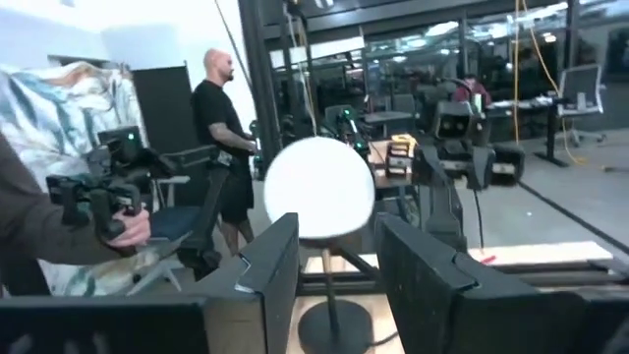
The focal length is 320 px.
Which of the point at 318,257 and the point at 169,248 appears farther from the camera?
the point at 169,248

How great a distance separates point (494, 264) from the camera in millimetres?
781

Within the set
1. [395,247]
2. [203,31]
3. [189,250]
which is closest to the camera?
[395,247]

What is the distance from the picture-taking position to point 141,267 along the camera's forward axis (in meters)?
2.59

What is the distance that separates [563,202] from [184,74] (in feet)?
12.52

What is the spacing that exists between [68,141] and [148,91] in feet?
2.93

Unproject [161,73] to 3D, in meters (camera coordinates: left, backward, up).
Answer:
(1.438, -3.026, 0.967)

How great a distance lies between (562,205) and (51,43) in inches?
190.18

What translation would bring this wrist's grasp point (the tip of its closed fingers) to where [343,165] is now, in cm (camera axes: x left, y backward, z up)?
(-4.1, -43.7, 3.4)

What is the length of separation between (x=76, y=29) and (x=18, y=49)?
69.6 centimetres

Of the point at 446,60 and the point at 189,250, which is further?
the point at 446,60

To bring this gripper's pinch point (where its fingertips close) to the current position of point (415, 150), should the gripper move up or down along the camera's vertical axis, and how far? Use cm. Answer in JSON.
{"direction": "up", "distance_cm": 5.3}

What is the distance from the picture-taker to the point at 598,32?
406.9 centimetres

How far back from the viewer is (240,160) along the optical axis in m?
2.27

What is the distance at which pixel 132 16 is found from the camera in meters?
3.32

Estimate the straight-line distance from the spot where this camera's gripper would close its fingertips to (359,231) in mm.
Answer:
447

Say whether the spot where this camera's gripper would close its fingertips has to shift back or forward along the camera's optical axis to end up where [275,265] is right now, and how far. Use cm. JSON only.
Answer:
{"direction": "back", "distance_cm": 4.0}

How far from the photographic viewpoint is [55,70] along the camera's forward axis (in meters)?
2.25

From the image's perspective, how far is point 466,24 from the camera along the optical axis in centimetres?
431.4

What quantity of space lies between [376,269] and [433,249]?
2.348 ft

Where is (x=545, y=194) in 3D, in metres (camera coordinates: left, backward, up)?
(-2.349, -3.193, -0.194)

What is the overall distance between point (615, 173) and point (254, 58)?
447.4 cm

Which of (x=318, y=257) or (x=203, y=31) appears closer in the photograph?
(x=318, y=257)

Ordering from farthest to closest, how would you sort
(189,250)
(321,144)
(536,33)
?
(536,33), (189,250), (321,144)

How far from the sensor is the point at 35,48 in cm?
264.9

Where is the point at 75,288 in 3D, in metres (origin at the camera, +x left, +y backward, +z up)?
(1.717, -2.286, -0.821)

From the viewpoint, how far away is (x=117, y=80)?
8.936ft
